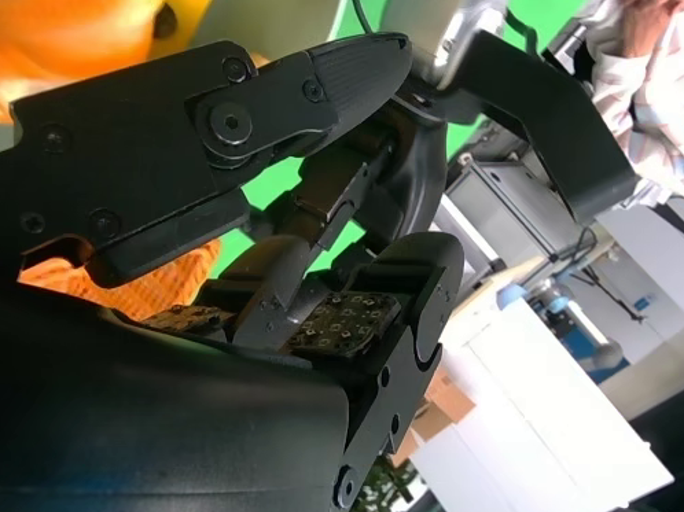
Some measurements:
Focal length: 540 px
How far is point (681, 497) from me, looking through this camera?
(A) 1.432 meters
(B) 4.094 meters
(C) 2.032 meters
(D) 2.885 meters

B

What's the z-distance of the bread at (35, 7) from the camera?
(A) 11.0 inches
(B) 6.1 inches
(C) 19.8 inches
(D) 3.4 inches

B

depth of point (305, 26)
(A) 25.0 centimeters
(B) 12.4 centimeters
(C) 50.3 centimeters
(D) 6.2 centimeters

A

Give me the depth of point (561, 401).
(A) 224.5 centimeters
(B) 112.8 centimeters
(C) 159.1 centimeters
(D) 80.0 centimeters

A

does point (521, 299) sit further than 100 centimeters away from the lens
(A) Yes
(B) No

A

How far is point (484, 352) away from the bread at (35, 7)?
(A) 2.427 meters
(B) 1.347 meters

A

